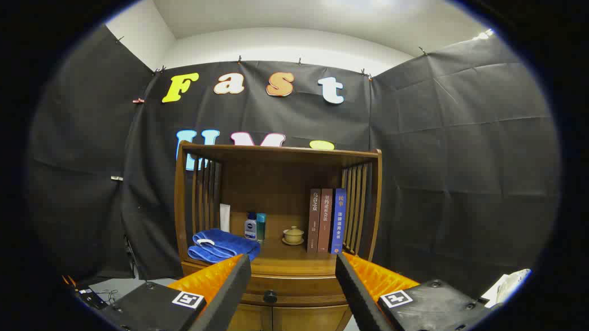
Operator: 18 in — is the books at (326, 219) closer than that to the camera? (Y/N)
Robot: N.
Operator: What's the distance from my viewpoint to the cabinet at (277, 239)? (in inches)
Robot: 28.4 in.
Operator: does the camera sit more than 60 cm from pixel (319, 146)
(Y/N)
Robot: Y.
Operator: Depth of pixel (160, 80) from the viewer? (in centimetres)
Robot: 118.9 cm.
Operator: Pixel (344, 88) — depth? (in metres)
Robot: 1.375 m.
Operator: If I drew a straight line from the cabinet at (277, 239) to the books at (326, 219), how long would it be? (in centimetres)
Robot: 26.6 cm.
